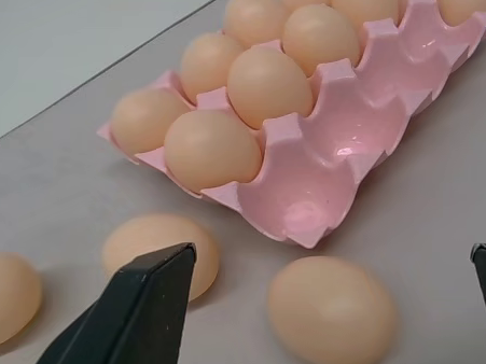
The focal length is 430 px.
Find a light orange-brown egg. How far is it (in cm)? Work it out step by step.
Location: (268, 86)
Edges: (228, 95), (304, 75)
Apparent size = √((304 − 228)² + (95 − 75)²) = 79 px
Physical size ≈ 3.7 cm
Depth = focal length × physical size ÷ apparent size = 430 × 3.7 ÷ 79 = 20.1 cm
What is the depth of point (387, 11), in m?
0.23
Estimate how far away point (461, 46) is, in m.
0.21
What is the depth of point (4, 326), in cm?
16.2
